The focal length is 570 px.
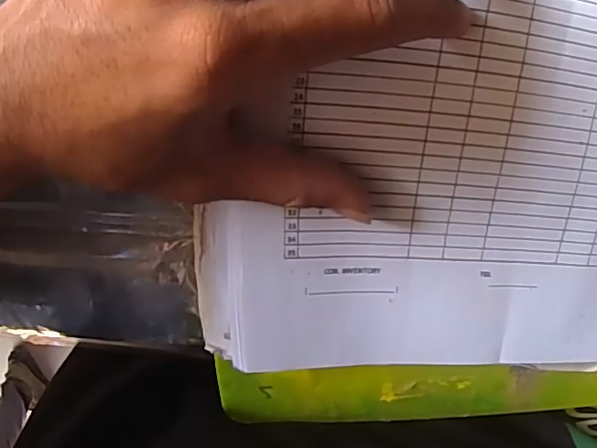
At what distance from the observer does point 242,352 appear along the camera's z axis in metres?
0.235

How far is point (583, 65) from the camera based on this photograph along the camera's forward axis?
182mm

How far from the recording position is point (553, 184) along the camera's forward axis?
0.664 ft

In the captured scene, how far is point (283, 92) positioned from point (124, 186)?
0.063 meters

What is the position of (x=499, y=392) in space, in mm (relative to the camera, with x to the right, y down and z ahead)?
(99, 86, 265)

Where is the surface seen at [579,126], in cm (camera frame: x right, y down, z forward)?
(10.4, -3.9, 19.2)

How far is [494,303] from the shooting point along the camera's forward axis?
0.751 ft

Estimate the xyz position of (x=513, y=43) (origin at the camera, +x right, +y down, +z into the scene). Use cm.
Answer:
(7.1, -6.5, 18.1)

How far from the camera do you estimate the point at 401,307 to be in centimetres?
23.1

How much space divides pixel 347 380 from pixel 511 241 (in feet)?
0.345

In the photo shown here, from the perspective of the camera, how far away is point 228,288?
0.739 feet

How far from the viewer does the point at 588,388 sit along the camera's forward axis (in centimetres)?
26.8

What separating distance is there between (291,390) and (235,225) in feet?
0.308

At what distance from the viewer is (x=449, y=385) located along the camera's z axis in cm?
26.3

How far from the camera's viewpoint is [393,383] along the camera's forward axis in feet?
0.860
